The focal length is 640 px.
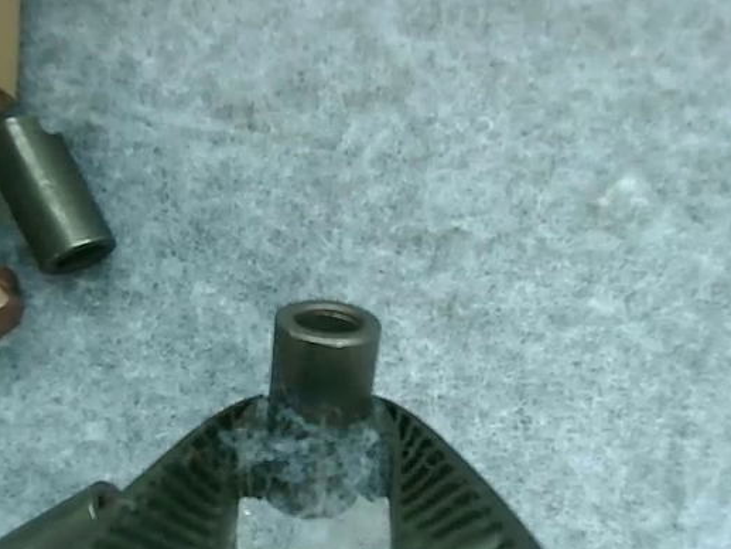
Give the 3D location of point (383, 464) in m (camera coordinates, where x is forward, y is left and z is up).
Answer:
(0.107, -0.003, -0.032)

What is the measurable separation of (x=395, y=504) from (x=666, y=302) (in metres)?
0.095

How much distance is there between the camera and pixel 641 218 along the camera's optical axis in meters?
0.158

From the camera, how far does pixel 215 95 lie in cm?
16.1

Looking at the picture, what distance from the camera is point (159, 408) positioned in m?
0.156

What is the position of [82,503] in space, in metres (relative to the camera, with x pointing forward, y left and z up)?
(0.142, 0.064, -0.052)

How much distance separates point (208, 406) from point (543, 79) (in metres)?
0.116

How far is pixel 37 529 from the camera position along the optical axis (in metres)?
0.141

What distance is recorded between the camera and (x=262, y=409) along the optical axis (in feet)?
0.370

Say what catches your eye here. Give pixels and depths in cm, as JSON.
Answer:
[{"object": "sleeve", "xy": [327, 350], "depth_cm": 10.2}]

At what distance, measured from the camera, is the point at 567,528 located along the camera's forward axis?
6.04 inches

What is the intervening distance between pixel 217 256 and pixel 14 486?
7.6 centimetres

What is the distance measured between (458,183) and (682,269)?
58 millimetres

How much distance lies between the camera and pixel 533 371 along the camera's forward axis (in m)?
0.155

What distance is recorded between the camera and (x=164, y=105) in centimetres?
16.1
